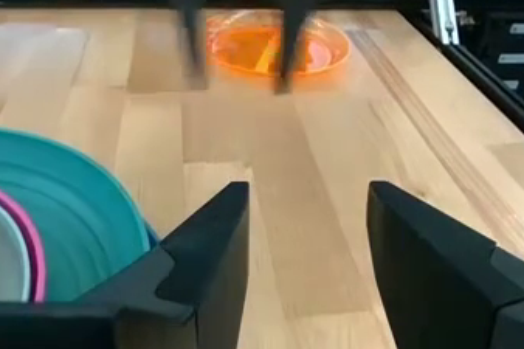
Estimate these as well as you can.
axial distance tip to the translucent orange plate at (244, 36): 44.3 cm.
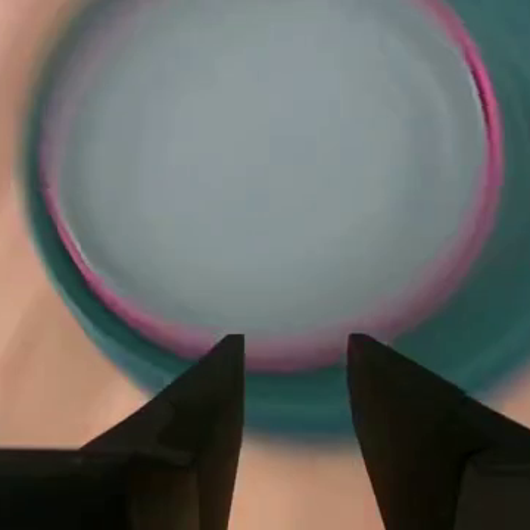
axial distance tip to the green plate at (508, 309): 9.8 cm.
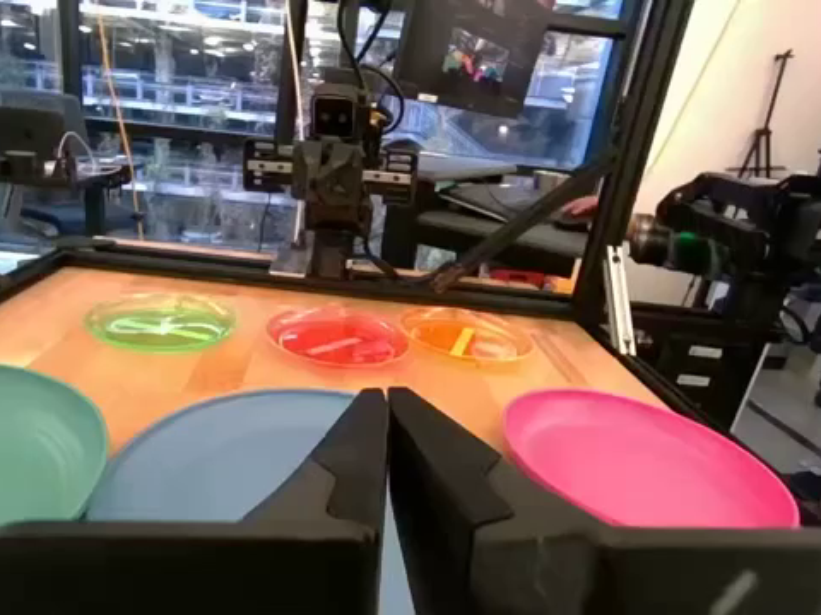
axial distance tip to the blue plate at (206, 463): 22.1 cm.
